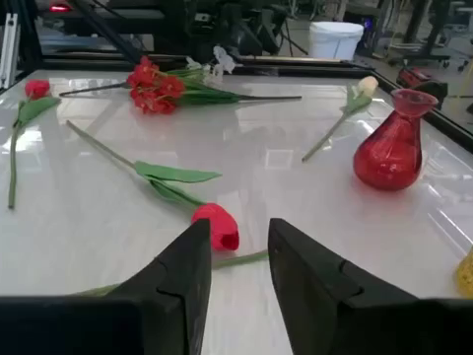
Measured sideways from the fingers, the position of the red vase is 17.8 centimetres right.
Measured from the fingertips, the red tulip at pixel x=225, y=237 is 16.4 centimetres away.
Moving straight along its axis, the tool tip reaches the level of the leaf at pixel x=168, y=174 after 21.8 centimetres.
The red vase lies ahead of the gripper tips, along the gripper axis, by 23.3 centimetres.
I need to move sideways to line up with the leaf at pixel x=168, y=174, and the move is 5.6 centimetres left.
